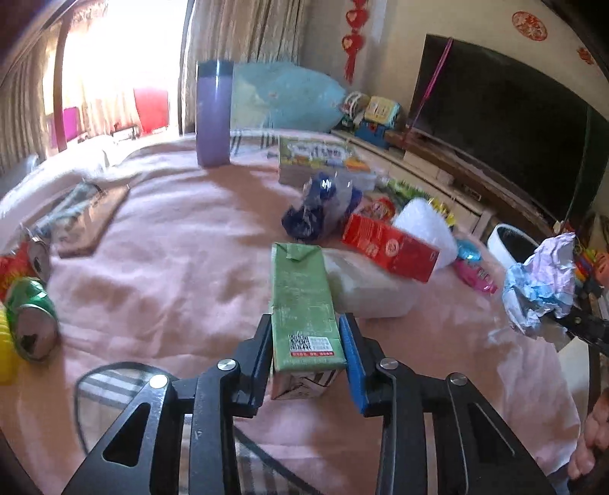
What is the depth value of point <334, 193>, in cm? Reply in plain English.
Maybe 25.0 cm.
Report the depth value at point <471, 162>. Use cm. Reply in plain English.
It's about 99.1 cm away.
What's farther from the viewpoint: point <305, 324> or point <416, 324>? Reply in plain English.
The more distant is point <416, 324>.
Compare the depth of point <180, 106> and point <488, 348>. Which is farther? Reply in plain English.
Probably point <180, 106>.
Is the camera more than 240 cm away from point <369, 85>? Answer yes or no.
no
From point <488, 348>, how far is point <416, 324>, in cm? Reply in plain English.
I'd say 9.4 cm.
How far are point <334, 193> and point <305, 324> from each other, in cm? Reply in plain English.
roughly 18.0 cm
